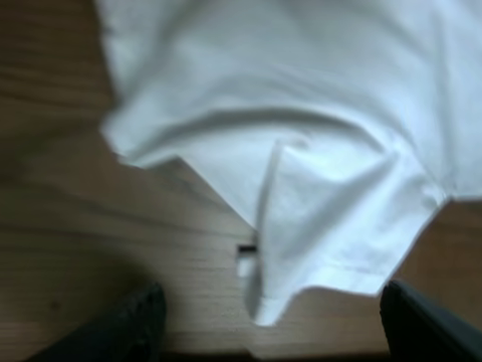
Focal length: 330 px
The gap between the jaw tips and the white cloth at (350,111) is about 0.141 meters.
